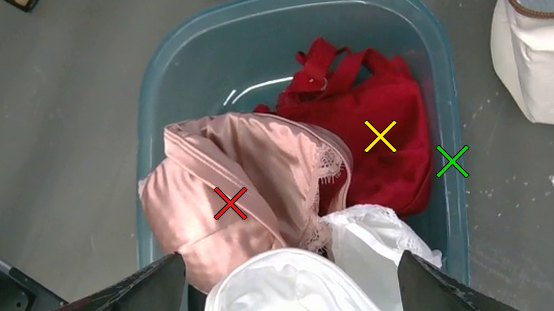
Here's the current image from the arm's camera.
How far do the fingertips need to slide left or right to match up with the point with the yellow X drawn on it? 69 mm right
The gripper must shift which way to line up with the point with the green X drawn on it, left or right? right
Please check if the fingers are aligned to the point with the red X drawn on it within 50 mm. no
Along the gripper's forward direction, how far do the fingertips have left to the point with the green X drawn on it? 120 mm
